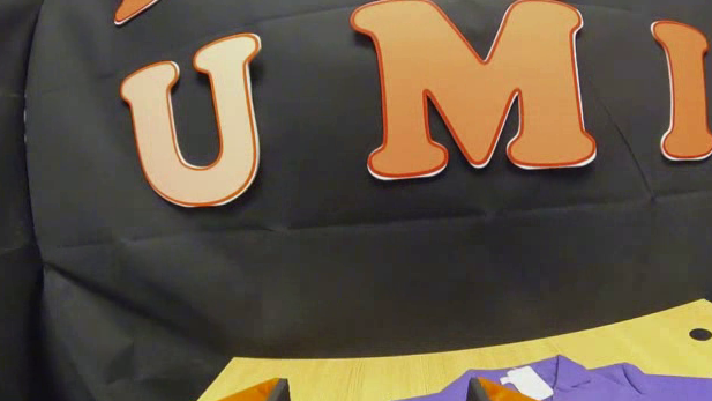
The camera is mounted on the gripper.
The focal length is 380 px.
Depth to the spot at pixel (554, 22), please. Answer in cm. Looks like 47.7 centimeters.
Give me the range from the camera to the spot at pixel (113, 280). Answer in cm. Around 71.9 centimeters.
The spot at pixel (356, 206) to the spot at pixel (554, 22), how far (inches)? It's about 19.4 inches.
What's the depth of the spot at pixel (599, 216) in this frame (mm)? 564 millimeters from the camera.
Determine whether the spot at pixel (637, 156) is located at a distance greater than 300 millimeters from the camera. yes
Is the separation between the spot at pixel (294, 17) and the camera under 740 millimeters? yes
